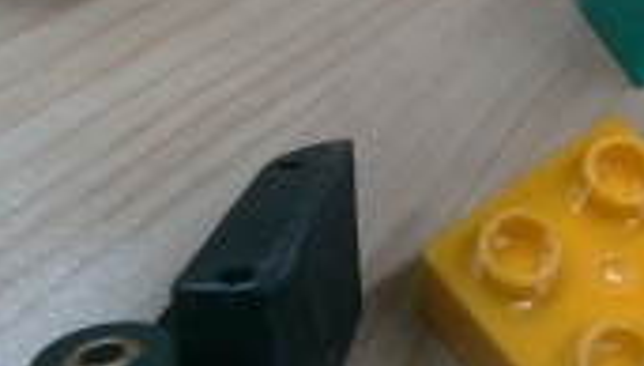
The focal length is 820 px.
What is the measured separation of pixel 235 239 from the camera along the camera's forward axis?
0.075 meters

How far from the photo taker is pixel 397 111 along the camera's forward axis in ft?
0.402

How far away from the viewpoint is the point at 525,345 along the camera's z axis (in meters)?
0.089

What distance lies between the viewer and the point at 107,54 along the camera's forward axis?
129 mm

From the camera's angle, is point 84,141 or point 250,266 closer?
point 250,266

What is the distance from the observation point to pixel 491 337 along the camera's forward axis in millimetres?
89

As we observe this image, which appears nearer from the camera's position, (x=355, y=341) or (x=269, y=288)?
(x=269, y=288)

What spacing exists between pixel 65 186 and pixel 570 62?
0.249 feet

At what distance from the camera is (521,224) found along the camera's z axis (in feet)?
0.266

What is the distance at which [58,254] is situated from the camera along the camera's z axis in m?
0.115

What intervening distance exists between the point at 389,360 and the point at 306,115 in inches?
1.51

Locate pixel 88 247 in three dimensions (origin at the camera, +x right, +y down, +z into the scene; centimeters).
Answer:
(-3.0, 0.8, 11.6)

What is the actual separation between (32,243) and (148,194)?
0.015 metres

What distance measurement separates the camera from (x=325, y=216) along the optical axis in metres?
0.082

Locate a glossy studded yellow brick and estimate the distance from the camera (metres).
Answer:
(604, 303), 0.088 metres

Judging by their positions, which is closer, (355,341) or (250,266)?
(250,266)

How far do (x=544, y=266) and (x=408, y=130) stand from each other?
0.140 ft

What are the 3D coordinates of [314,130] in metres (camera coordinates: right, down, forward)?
(-0.001, -0.008, 0.122)
